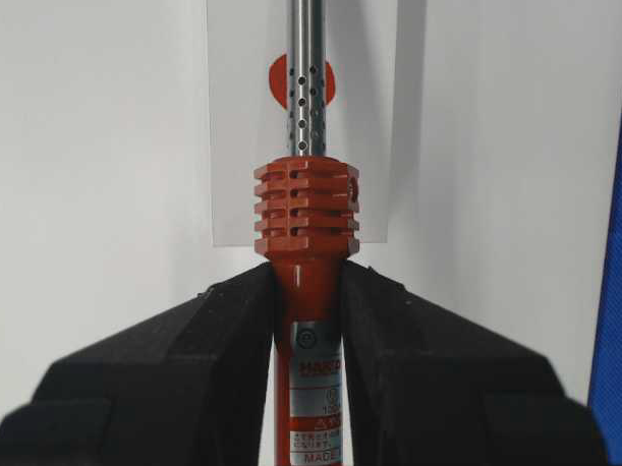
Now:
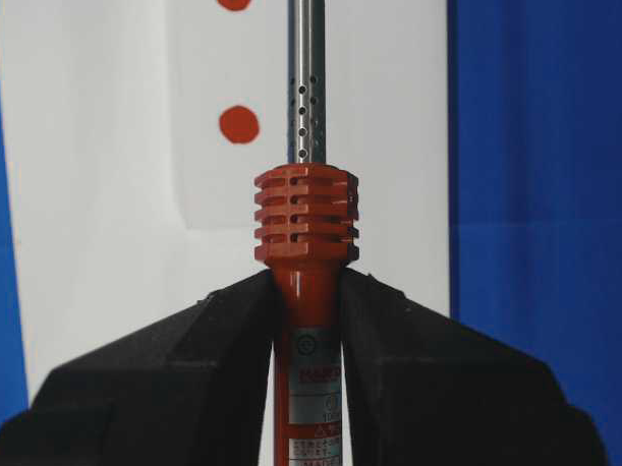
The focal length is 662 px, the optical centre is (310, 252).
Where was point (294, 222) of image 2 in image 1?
moved
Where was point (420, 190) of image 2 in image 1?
[568, 184]
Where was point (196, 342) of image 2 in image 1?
on the gripper
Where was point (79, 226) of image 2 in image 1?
[54, 227]
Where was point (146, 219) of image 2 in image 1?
[153, 219]
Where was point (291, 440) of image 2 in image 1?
moved
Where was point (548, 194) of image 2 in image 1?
out of view
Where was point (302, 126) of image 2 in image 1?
moved
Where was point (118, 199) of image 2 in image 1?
[112, 189]
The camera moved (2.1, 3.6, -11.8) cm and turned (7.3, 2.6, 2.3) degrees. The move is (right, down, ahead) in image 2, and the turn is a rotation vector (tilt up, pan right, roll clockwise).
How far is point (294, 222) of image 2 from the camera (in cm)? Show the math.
Same point in image 1: it moved, so can't triangulate
Depth ≈ 15.4 cm
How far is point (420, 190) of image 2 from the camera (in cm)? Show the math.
Same point in image 1: (568, 184)
Lens distortion: small
With the camera's turn undone = (568, 184) rotated by (-7.3, -2.6, -2.3) degrees = (531, 260)
Parallax in x = 531 - 420 = 111 px
Pixels from centre = 531 - 310 = 221 px
Depth = (focal length · move right - pixels from centre · move ahead) / parallax = (662 · 2.1 - 221 · (-11.8)) / 111 = (1390.2 - (-2607.8)) / 111 = 3998 / 111 = 36.0 cm
